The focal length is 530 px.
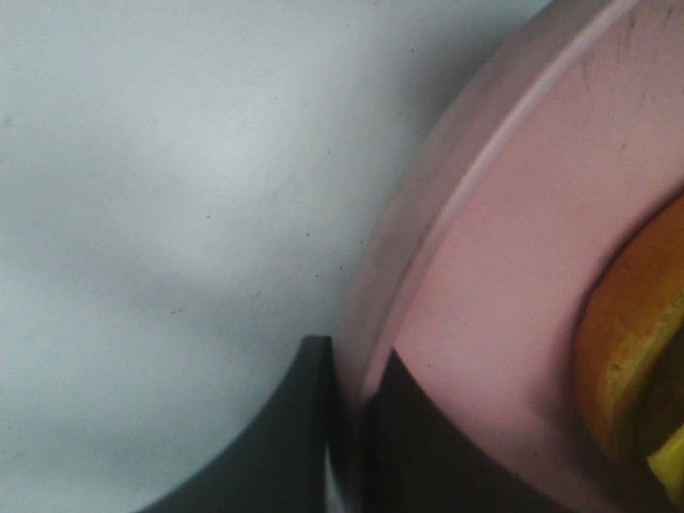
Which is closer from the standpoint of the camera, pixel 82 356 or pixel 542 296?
pixel 542 296

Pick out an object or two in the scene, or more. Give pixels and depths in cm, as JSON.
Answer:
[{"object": "burger", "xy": [631, 354], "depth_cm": 13.3}]

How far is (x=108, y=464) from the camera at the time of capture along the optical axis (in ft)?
0.624

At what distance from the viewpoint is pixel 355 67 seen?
0.180 meters

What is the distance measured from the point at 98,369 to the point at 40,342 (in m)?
0.020

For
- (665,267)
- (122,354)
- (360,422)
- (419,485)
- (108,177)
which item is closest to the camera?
(419,485)

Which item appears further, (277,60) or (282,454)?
(277,60)

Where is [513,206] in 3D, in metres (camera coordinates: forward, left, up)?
(0.118, -0.038, 0.006)

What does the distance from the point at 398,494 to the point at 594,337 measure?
0.323ft

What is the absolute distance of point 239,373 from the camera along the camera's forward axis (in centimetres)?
20.2

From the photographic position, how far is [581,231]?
0.131 metres

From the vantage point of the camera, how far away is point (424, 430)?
0.079 metres

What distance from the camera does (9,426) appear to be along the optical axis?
17.0 cm

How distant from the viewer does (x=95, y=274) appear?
0.165 meters

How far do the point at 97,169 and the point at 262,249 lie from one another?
59 mm

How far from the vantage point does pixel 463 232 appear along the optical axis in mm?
116

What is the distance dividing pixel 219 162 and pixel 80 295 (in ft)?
0.193

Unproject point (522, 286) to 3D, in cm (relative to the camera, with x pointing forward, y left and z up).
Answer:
(13.1, -4.4, -1.3)
